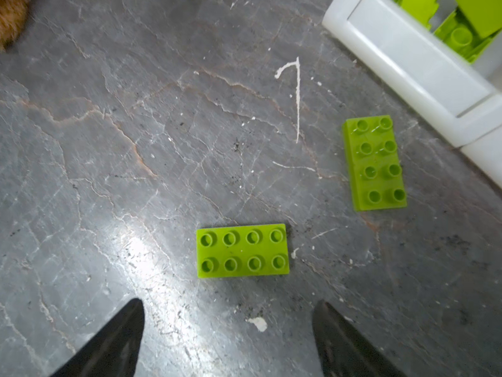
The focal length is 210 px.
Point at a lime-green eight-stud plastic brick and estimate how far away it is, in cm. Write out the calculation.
Pixel: (237, 252)
Opposite edges: (197, 253), (287, 248)
Size in the image = √((287 − 197)² + (253 − 248)²) = 90 px
Physical size ≈ 6.2 cm
Distance = focal length × physical size / size in the image = 210 × 6.2 / 90 = 14.5 cm
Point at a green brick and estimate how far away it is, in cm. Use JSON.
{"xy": [371, 145], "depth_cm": 14.7}
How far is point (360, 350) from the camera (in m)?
0.066
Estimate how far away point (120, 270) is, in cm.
15.9
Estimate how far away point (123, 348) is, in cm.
7.9
